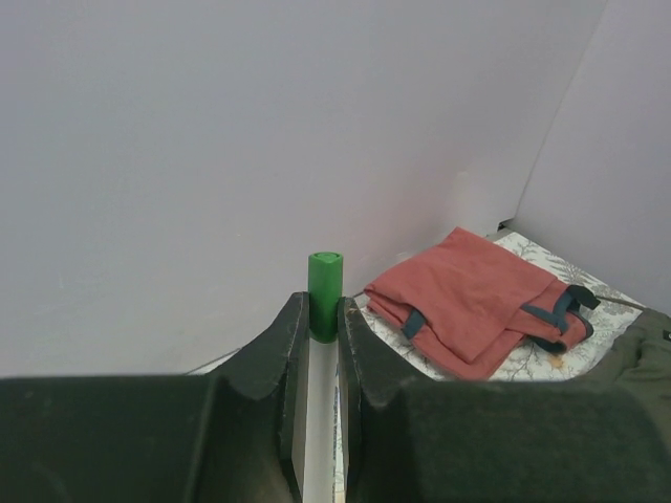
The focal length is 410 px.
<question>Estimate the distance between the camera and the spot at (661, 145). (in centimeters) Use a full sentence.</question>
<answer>Relative to the camera, the spot at (661, 145) sits at a depth of 54 cm.</answer>
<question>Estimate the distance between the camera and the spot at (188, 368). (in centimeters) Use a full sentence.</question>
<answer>Relative to the camera, the spot at (188, 368) sits at a depth of 44 cm.</answer>
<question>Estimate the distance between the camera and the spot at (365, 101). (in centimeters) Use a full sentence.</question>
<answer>Relative to the camera, the spot at (365, 101) sits at a depth of 40 cm.</answer>
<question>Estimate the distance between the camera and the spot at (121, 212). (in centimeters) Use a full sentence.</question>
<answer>Relative to the camera, the spot at (121, 212) sits at a depth of 31 cm.</answer>
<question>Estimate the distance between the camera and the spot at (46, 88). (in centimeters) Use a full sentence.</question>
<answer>Relative to the camera, the spot at (46, 88) sits at a depth of 24 cm.</answer>
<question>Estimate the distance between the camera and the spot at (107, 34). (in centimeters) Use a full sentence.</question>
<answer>Relative to the camera, the spot at (107, 34) sits at a depth of 24 cm.</answer>
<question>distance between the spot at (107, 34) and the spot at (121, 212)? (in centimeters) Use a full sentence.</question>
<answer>Measured point to point, the spot at (107, 34) and the spot at (121, 212) are 12 cm apart.</answer>
